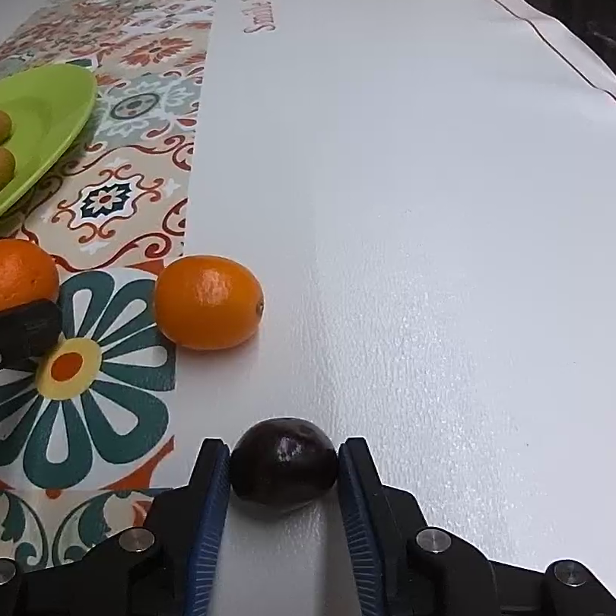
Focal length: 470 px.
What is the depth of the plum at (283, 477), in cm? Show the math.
Real span ~ 2.4 cm
Opposite edges: (283, 417), (283, 512)
Apparent span = 512 - 417 = 95 px
Depth = focal length * real span / apparent span = 470 * 2.4 / 95 = 11.9 cm
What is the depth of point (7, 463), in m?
0.141
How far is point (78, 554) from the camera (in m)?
0.122
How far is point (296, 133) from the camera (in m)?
0.220
